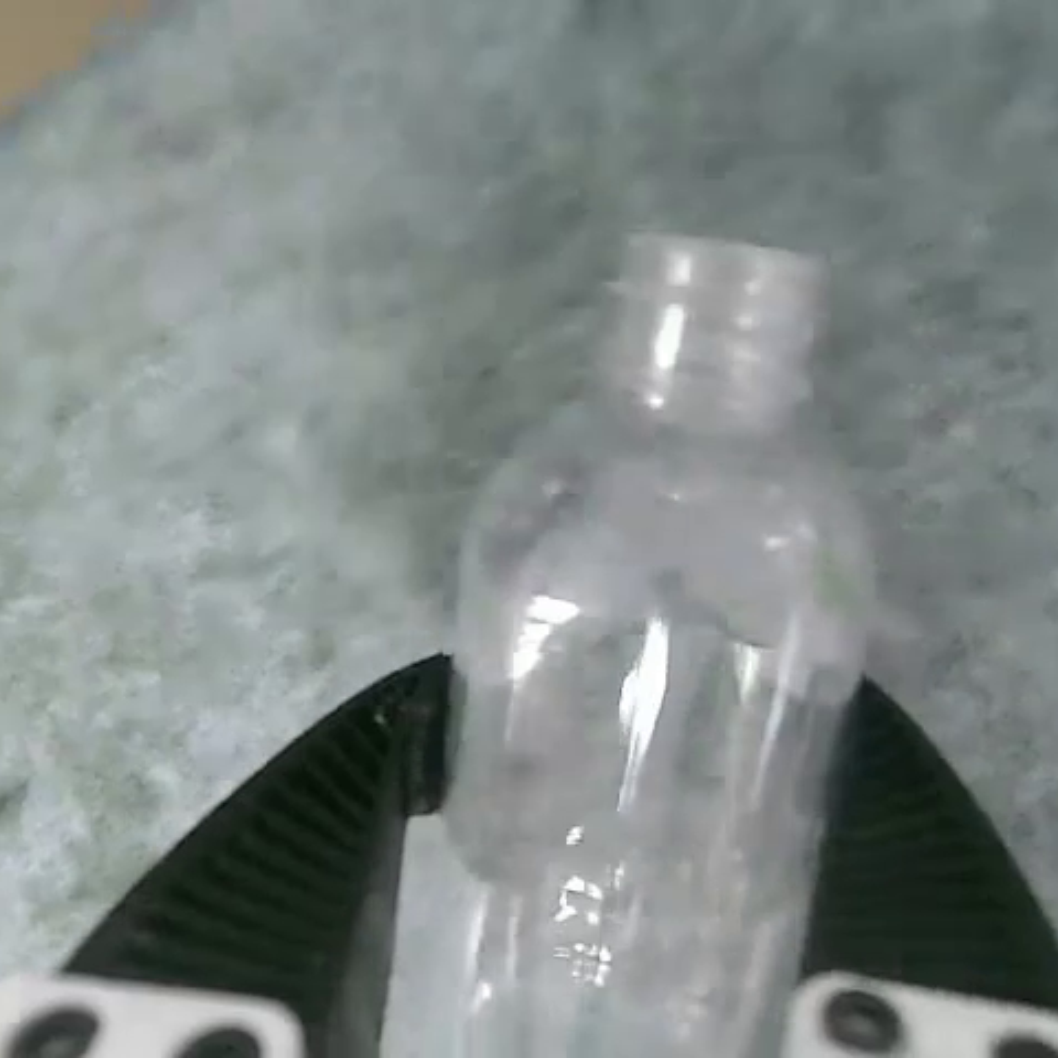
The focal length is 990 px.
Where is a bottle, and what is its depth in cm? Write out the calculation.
Pixel: (664, 605)
Opposite edges: (457, 638), (860, 667)
Size in the image = sqrt((860 - 457)^2 + (667 - 638)^2) = 404 px
True size: about 5.0 cm
Depth = focal length * true size / size in the image = 990 * 5.0 / 404 = 12.3 cm
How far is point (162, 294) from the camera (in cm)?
12.5
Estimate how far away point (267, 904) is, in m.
0.09
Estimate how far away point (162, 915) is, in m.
0.09
